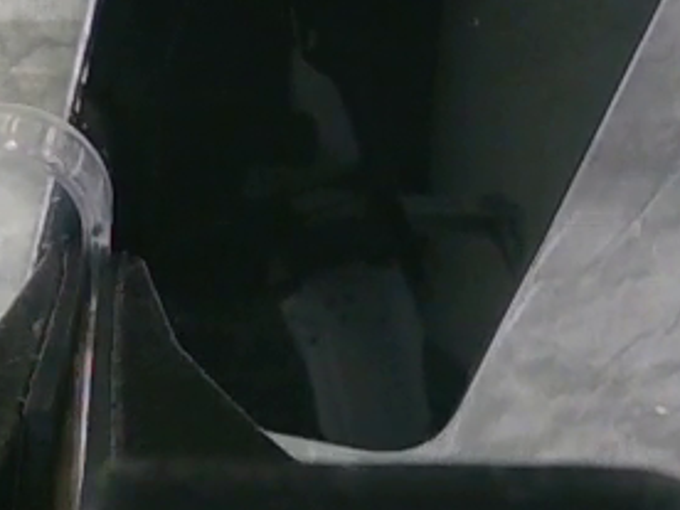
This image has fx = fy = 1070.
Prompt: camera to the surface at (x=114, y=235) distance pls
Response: About 6.0 inches.

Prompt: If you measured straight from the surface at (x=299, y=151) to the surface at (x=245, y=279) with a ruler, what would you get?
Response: Around 0.9 inches.

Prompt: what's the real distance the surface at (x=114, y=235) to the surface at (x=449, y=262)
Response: approx 1.9 inches

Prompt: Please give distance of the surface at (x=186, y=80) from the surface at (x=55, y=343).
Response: Straight line: 1.9 inches.

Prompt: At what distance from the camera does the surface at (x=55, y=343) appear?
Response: It's 4.1 inches away.

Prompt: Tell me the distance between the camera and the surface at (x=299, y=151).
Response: About 5.8 inches.

